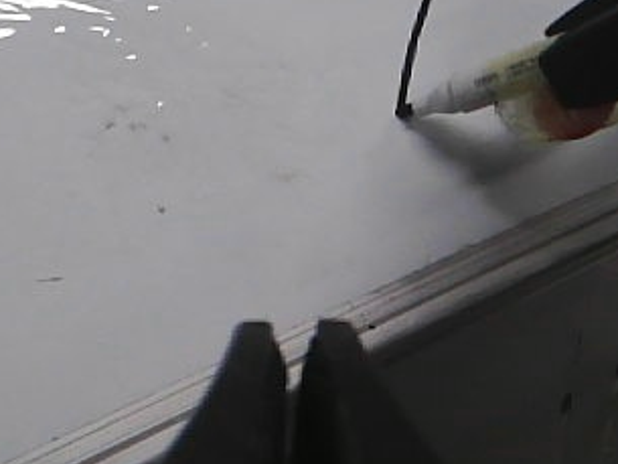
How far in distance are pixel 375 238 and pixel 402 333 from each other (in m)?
0.034

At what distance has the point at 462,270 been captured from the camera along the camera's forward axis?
1.181 ft

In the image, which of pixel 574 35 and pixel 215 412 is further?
pixel 574 35

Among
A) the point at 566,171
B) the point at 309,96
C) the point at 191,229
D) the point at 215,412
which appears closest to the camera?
the point at 215,412

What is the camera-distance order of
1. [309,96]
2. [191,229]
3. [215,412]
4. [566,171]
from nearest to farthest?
[215,412] → [191,229] → [309,96] → [566,171]

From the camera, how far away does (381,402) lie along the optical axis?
9.4cm

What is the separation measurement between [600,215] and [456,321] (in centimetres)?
7.6

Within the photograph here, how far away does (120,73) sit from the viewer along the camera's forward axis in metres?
0.332

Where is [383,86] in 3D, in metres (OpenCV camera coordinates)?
(0.028, -0.054, 0.369)

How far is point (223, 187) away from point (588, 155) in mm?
152

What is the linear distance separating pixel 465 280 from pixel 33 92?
0.530 feet

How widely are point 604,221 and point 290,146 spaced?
0.127m

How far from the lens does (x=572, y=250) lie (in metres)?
0.376

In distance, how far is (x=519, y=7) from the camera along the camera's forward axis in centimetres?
40.1

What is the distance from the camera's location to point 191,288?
32.5 centimetres

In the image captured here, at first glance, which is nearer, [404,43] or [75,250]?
[75,250]

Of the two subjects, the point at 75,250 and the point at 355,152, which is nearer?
the point at 75,250

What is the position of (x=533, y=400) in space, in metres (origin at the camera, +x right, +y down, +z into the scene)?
(0.112, 0.082, 0.516)

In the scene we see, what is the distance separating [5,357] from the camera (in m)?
0.300

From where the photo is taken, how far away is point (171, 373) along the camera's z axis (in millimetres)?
317

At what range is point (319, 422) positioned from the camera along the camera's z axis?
0.093m

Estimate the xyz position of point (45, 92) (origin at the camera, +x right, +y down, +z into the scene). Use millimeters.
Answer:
(-86, -45, 321)

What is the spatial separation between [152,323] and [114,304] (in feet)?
0.044
